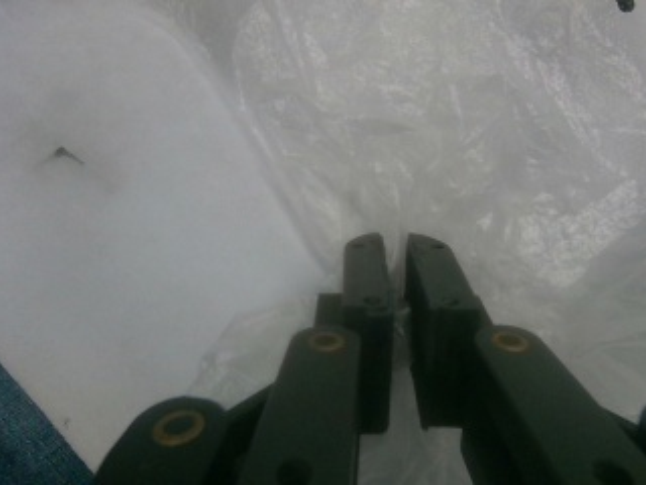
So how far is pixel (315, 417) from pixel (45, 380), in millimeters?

98 millimeters.

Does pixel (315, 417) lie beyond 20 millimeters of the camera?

Yes.

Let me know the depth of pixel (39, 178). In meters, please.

0.133 meters.

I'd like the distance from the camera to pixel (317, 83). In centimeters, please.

12.7 centimeters.

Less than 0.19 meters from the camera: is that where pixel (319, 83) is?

Yes.

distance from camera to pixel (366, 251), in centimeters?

9.7 centimeters.

